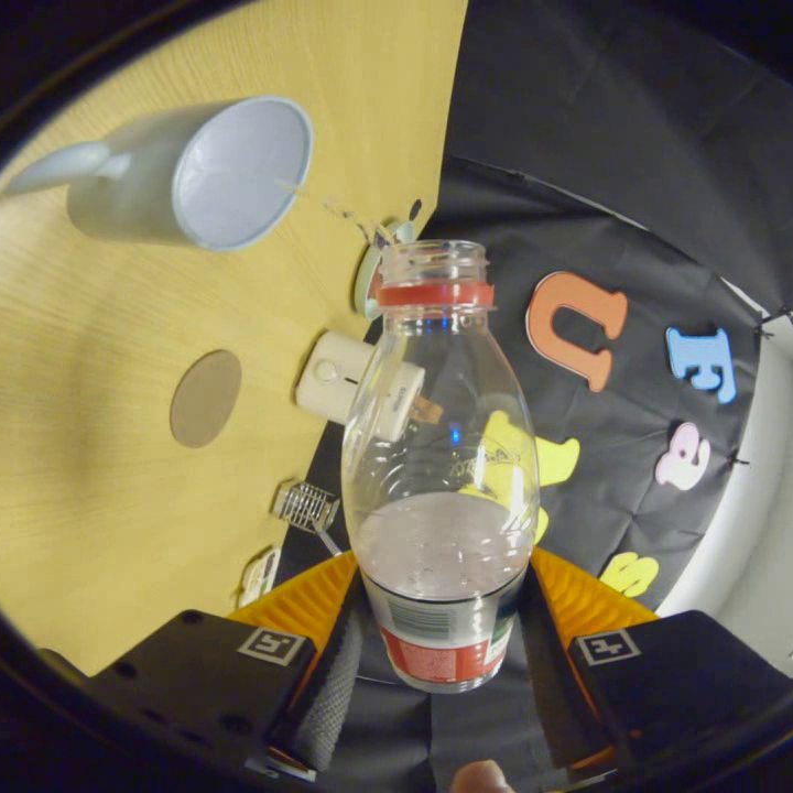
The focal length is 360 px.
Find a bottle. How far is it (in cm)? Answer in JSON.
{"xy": [438, 463], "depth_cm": 8.8}
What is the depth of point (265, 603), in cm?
8.5
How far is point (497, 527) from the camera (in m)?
0.093
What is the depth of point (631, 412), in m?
0.985
